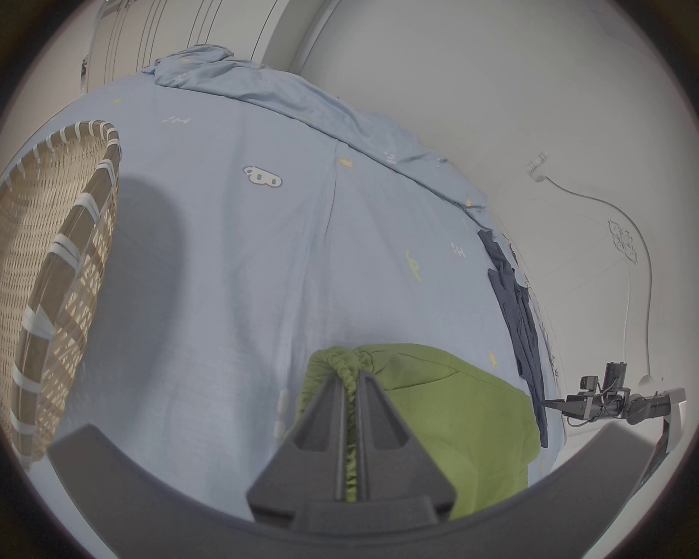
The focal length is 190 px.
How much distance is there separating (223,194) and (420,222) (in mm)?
335

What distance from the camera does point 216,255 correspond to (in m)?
0.136

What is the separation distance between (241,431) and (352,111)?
0.621m

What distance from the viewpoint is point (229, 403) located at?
0.094 metres

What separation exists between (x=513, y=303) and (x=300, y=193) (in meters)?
0.576

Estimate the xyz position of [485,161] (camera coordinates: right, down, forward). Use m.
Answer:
(1.103, -0.954, 1.170)

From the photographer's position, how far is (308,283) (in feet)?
0.550

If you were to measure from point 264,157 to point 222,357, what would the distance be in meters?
0.258

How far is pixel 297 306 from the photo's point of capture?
0.498ft

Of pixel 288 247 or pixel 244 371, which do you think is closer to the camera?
pixel 244 371

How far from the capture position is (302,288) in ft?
0.532

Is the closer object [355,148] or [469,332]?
[469,332]

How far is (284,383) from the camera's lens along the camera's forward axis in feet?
0.387

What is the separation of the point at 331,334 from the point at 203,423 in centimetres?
11.5

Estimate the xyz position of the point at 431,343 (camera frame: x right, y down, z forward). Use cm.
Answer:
(9.7, 7.7, 20.7)

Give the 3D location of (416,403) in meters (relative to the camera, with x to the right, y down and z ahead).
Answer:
(0.060, 0.113, 0.146)

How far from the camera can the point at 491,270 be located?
1.482 ft

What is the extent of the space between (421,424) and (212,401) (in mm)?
170

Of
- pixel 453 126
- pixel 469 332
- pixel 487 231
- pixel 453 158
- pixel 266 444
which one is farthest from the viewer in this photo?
pixel 453 158

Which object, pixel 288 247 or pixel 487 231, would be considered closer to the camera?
pixel 288 247

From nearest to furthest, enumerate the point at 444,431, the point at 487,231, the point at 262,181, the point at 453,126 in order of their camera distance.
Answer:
the point at 444,431 < the point at 262,181 < the point at 487,231 < the point at 453,126

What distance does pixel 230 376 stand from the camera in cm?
10.3

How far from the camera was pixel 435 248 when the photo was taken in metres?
0.332
